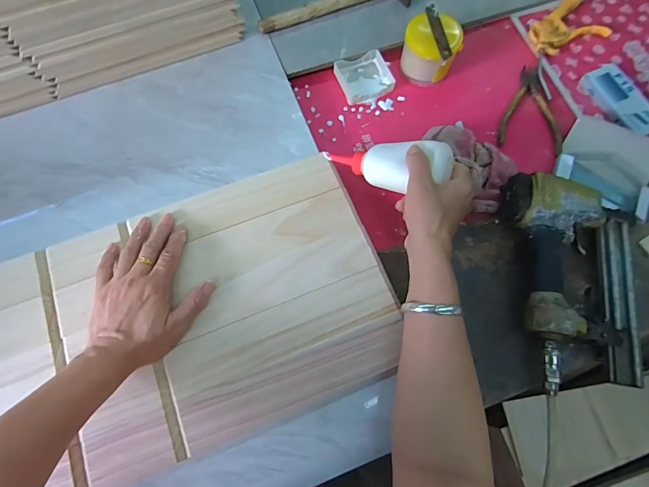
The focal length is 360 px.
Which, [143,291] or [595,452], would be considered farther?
[595,452]

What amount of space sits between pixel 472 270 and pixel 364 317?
155 millimetres

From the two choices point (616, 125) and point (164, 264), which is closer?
point (164, 264)

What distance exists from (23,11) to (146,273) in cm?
33.8

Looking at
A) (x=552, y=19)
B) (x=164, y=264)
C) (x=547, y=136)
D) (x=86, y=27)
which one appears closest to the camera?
(x=164, y=264)

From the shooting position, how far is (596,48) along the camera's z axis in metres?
0.578

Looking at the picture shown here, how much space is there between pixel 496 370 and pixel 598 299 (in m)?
0.151

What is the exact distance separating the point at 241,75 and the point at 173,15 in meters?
0.111

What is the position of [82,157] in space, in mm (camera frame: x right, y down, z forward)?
(-326, -116, 480)

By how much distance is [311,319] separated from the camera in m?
0.412

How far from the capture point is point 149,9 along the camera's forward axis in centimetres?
46.6

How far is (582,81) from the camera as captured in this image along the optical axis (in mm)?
552

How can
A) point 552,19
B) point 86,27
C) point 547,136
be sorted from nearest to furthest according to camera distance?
point 86,27 < point 547,136 < point 552,19

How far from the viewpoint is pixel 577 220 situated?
1.423 ft

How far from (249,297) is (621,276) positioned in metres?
0.449

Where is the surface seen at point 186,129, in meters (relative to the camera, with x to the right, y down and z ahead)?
(-0.193, -0.160, 0.499)

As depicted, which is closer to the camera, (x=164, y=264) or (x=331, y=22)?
(x=164, y=264)

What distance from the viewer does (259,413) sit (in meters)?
0.389

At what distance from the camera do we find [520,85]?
0.548 metres

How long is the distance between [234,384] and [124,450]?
4.93 inches

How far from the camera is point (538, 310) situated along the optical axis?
1.300ft

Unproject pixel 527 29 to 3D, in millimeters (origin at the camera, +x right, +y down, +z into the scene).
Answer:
(331, -350, 582)

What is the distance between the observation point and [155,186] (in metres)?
0.475
